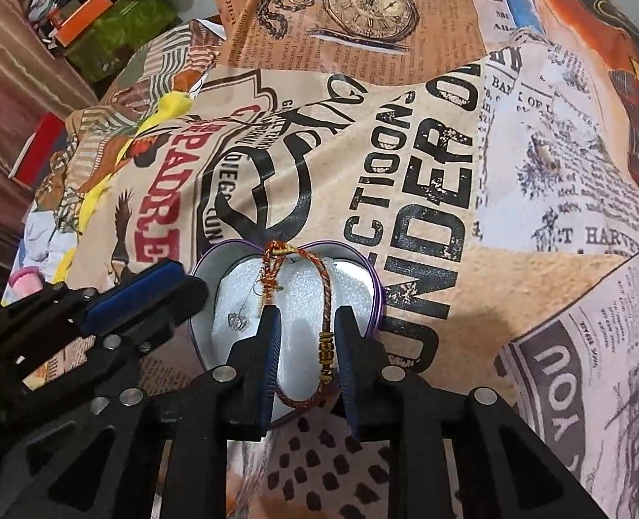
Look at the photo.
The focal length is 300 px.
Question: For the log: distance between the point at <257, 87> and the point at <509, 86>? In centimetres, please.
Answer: 27.9 cm

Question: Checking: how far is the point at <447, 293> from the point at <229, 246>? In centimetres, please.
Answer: 11.9 cm

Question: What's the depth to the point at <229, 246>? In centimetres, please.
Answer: 15.9 cm

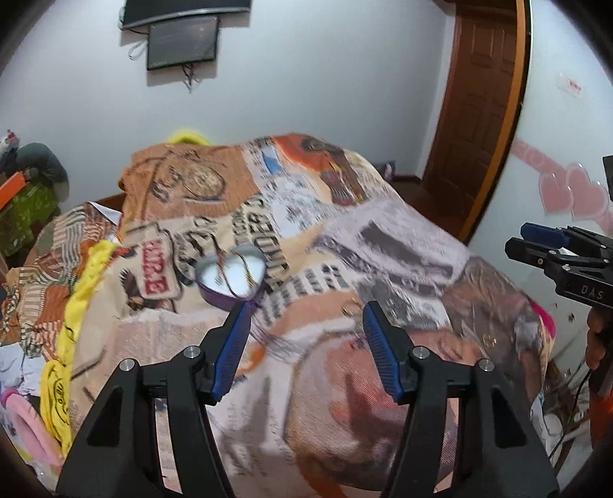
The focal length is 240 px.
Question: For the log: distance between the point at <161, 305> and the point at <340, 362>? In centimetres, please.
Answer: 23.0 cm

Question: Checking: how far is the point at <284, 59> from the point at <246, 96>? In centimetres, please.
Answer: 32.8 cm

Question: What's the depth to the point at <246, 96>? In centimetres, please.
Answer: 115.1 cm

